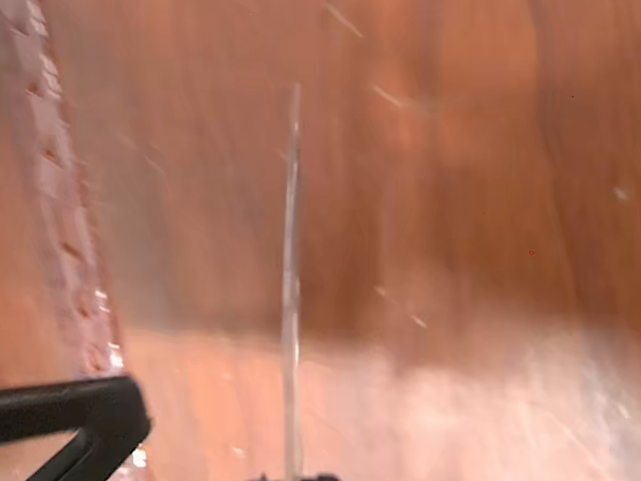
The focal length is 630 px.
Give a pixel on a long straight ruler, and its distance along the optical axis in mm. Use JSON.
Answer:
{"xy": [50, 117], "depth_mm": 190}

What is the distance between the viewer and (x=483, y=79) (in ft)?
0.36

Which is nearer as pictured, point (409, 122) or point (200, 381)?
point (409, 122)

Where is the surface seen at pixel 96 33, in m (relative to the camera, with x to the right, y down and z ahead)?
(-0.062, -0.054, 0.168)

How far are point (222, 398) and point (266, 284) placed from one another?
39 millimetres

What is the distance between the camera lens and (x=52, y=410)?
13.9 cm

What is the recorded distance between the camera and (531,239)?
0.368 feet

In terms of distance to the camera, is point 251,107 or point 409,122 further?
point 251,107

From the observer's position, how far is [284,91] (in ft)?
0.44

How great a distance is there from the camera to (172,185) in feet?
0.54

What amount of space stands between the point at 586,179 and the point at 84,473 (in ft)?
0.42

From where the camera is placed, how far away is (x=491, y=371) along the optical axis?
124mm

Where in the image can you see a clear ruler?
(289, 243)

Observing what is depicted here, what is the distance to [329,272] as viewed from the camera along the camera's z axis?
0.14m

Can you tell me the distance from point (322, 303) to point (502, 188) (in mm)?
50

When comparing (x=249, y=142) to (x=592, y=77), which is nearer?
(x=592, y=77)

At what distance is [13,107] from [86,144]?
0.04 meters

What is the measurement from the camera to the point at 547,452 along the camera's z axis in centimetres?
12.2

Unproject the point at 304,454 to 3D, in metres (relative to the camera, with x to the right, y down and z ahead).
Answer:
(-0.004, 0.048, 0.160)
